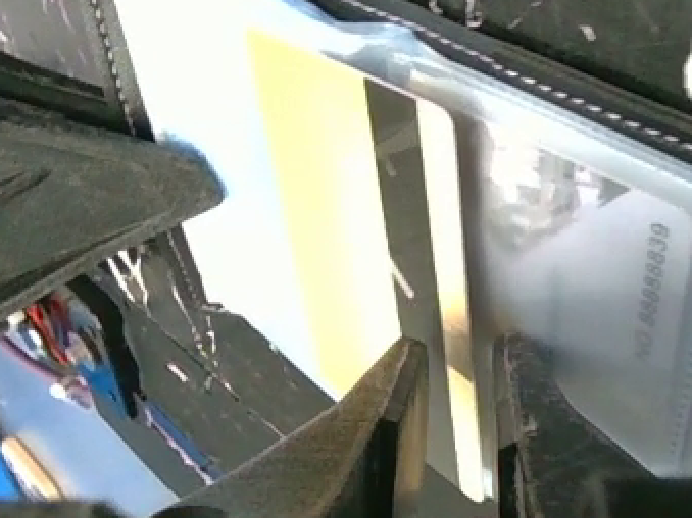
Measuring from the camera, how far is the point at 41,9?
0.875ft

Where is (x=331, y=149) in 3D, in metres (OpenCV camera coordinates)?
(-0.002, -0.019, 0.159)

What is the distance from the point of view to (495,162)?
0.130 m

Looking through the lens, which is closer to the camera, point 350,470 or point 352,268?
point 350,470

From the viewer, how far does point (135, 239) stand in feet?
0.668

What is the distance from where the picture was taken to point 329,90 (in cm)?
15.0

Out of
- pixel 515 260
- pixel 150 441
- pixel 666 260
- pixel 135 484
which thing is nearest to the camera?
pixel 666 260

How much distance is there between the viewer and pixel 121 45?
191 mm

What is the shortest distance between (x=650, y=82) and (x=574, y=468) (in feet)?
0.177

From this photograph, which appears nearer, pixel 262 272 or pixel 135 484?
pixel 262 272

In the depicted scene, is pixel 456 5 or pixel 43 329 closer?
pixel 456 5

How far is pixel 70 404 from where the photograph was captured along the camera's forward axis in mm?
520

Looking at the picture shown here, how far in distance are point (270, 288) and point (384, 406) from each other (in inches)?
3.86

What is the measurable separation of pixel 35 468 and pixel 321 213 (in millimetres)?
636

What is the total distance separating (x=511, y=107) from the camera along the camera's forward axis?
0.123 m

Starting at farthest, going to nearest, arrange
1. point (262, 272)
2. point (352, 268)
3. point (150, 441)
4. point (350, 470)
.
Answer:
1. point (150, 441)
2. point (262, 272)
3. point (352, 268)
4. point (350, 470)

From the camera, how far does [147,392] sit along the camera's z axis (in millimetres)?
389

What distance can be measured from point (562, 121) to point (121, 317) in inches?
11.04

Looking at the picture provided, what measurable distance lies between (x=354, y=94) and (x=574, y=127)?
42 millimetres

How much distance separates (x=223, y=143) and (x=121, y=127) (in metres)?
0.032

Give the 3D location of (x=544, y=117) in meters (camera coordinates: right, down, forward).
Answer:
(0.027, -0.020, 0.120)

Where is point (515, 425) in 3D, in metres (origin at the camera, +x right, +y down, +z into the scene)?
(0.020, 0.019, 0.101)

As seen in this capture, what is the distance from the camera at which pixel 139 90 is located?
196 millimetres
